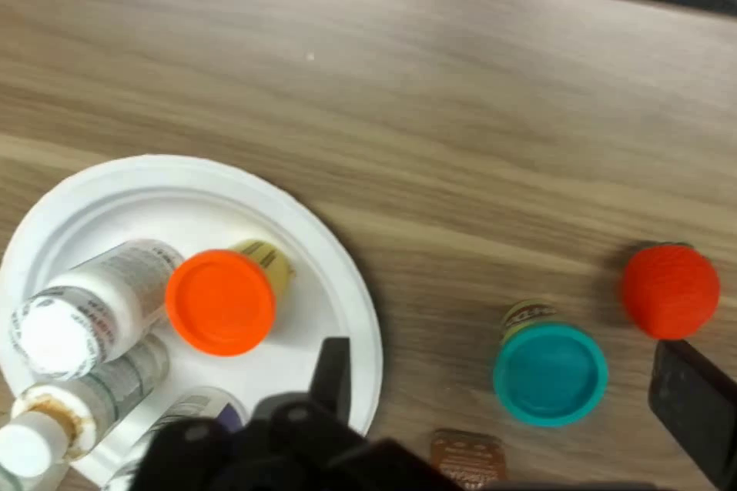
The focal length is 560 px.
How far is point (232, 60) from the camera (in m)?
0.283
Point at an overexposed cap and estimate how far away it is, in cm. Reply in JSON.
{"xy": [56, 335], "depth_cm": 24.1}
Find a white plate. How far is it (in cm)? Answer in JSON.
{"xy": [357, 308], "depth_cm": 29.6}
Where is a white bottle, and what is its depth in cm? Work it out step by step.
Position in the image: (103, 303)
Edges: (79, 265), (124, 353)
Size in the image = sqrt((124 - 79)^2 + (353 - 265)^2) = 99 px
Actual size ≈ 4.5 cm
Depth = focal length * actual size / size in the image = 560 * 4.5 / 99 = 25.5 cm
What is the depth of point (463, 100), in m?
0.278
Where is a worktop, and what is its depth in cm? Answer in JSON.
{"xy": [487, 101], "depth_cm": 27.7}
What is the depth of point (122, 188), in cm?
28.7
